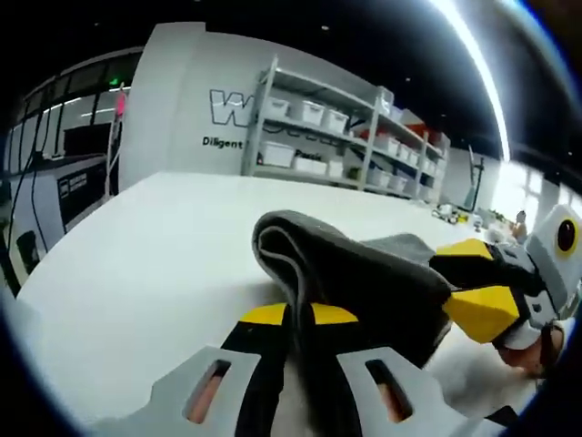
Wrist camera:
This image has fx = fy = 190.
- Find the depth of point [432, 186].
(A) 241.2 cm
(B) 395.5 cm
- (B)
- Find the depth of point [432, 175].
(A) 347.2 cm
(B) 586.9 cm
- (A)
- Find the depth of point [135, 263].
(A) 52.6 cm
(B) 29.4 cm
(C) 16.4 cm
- (C)
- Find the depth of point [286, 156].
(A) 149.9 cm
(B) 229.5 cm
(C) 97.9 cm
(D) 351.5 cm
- (B)
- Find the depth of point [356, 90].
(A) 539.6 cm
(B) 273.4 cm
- (B)
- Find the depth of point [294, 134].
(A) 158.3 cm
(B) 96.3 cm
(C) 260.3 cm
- (C)
